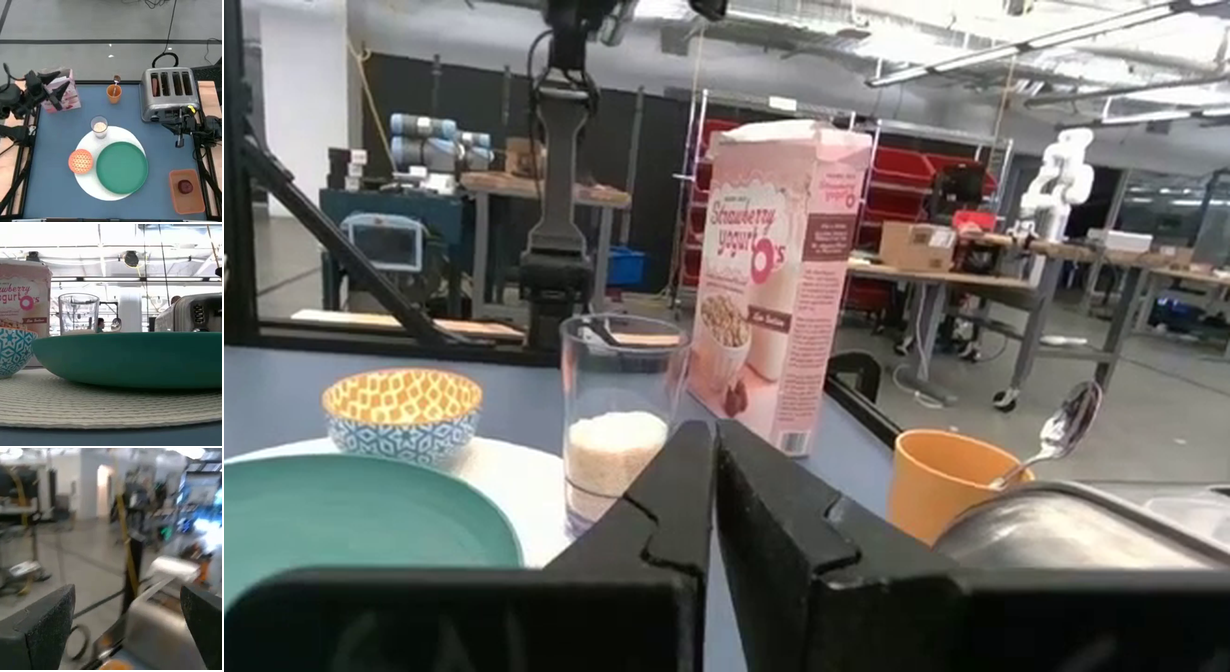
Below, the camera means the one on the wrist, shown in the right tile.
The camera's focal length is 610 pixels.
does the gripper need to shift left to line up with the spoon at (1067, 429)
No.
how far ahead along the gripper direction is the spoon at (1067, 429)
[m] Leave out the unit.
0.214
